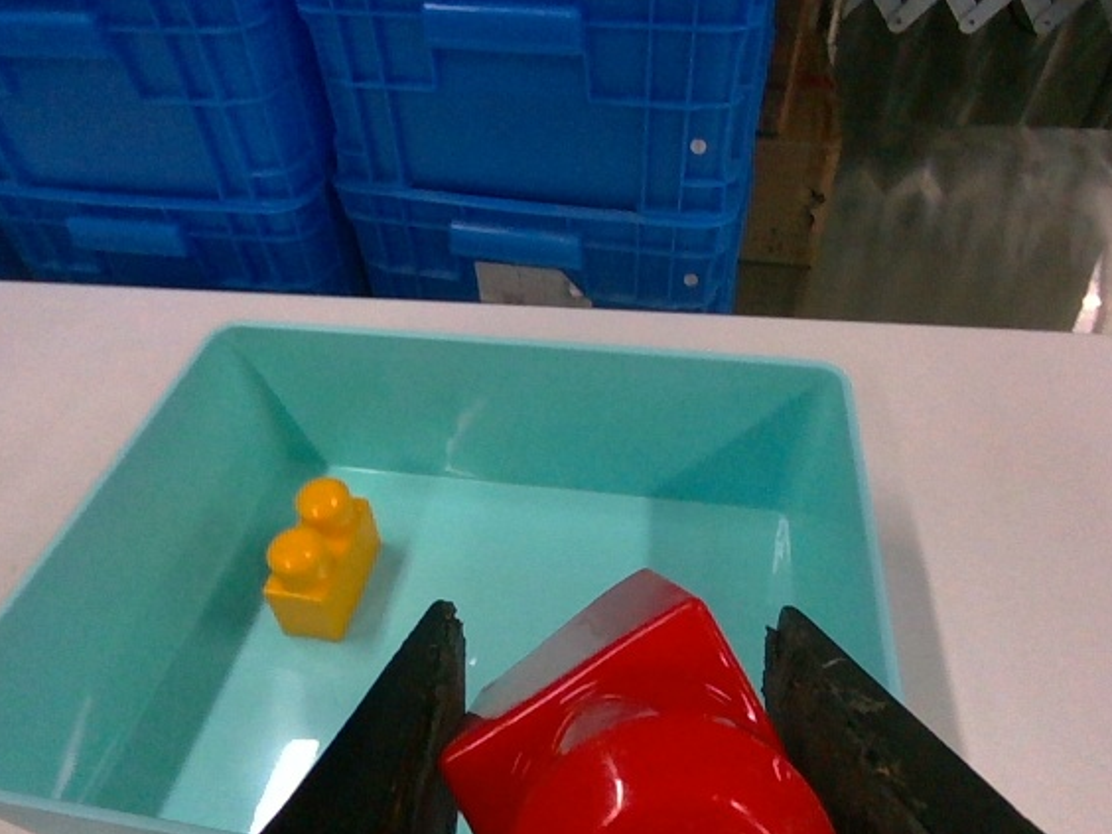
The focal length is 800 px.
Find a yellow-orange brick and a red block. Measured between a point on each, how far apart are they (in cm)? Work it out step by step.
Yellow-orange brick: pixel (320, 558), depth ≈ 35.7 cm
Red block: pixel (655, 752), depth ≈ 6.7 cm
Offset across the image ≈ 11.2 cm
Depth offset = 35.7 - 6.7 = 29.0 cm
Total distance = sqrt(offset across the image^2 + depth offset^2) = sqrt(11.2^2 + 29.0^2) = 31.1 cm
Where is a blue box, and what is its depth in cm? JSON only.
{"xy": [129, 123], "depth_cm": 58.1}
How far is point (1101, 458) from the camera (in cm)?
45.2
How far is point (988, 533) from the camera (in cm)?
41.8
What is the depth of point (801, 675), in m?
0.081
